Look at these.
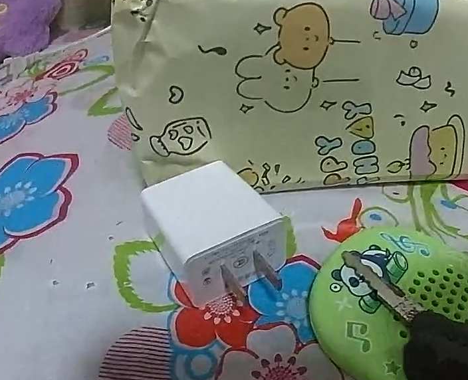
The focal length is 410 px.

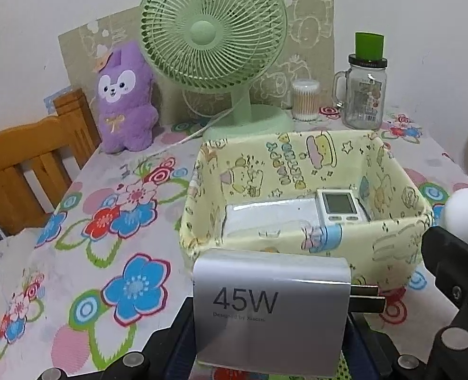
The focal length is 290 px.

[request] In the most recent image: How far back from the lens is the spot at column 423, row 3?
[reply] I'd say 0.457 m.
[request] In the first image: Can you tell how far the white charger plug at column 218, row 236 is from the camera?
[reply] Around 0.133 m.
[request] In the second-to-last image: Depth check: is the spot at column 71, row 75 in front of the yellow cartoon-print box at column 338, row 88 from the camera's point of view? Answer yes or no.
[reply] No.
